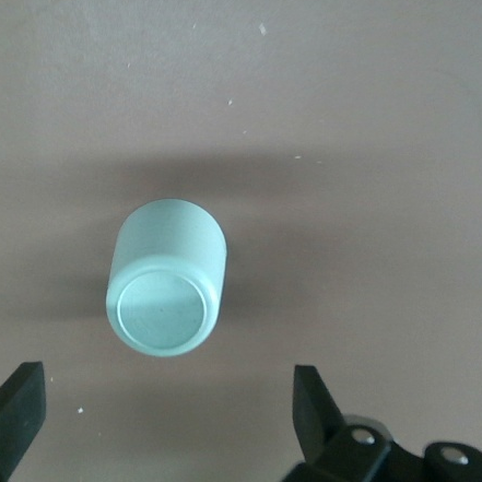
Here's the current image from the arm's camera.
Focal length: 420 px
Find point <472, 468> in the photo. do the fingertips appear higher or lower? higher
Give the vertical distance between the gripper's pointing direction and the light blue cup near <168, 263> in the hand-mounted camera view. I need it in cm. up 3.5
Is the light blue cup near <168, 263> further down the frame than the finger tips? no
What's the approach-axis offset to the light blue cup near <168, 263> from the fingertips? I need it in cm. 4.1
